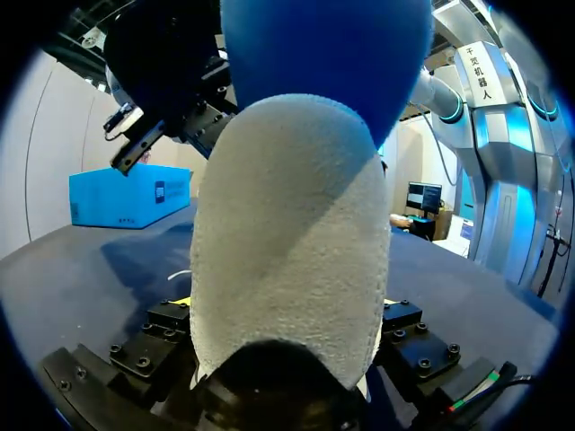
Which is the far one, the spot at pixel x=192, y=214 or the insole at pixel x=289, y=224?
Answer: Checking the spot at pixel x=192, y=214 against the insole at pixel x=289, y=224, the farther from the camera turns out to be the spot at pixel x=192, y=214.
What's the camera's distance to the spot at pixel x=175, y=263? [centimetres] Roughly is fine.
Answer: The range from the camera to the spot at pixel x=175, y=263 is 21 centimetres.
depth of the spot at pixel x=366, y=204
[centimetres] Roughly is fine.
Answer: The spot at pixel x=366, y=204 is at a depth of 5 centimetres.
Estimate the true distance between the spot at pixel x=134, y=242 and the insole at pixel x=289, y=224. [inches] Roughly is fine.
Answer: The Euclidean distance from the spot at pixel x=134, y=242 to the insole at pixel x=289, y=224 measures 13 inches.
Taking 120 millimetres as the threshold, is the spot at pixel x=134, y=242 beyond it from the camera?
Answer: Yes
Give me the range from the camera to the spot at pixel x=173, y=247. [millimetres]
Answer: The z-distance from the camera to the spot at pixel x=173, y=247 is 260 millimetres.
